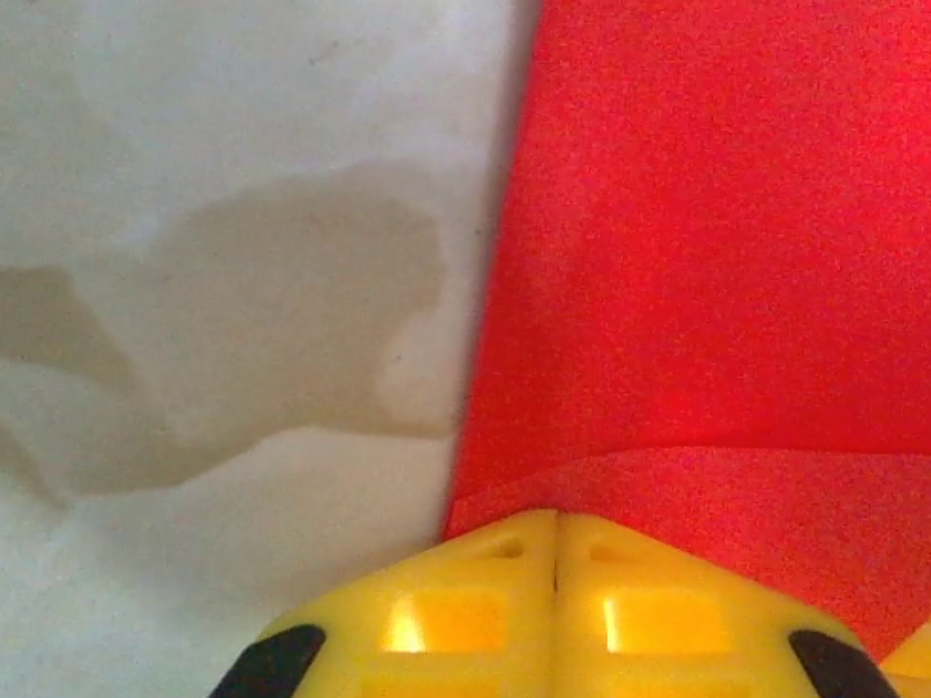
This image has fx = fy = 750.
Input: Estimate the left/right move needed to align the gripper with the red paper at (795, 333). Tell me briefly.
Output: Roughly 0.034 m right.
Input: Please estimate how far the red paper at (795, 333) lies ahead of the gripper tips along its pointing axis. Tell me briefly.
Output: Something like 0.022 m.
